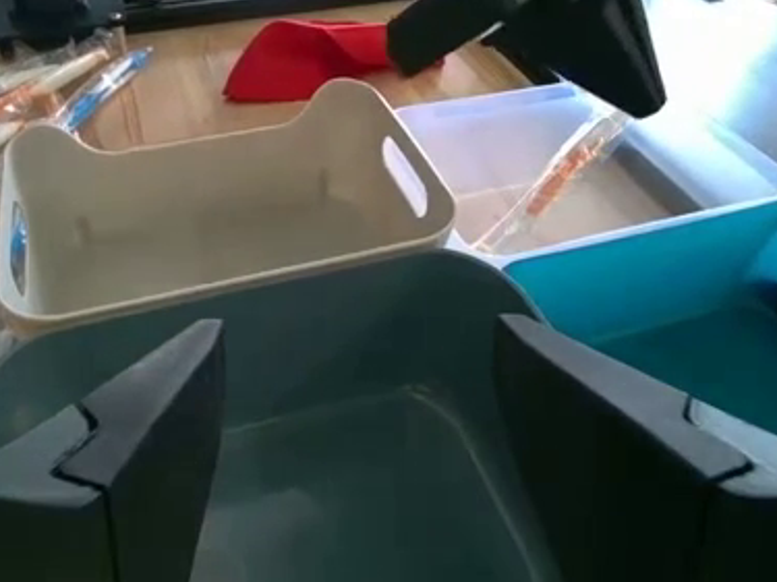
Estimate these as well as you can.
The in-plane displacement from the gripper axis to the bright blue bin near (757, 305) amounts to 22.5 cm to the right and 10.7 cm down.
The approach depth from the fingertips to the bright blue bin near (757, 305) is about 21.6 cm.
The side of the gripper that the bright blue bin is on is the right.
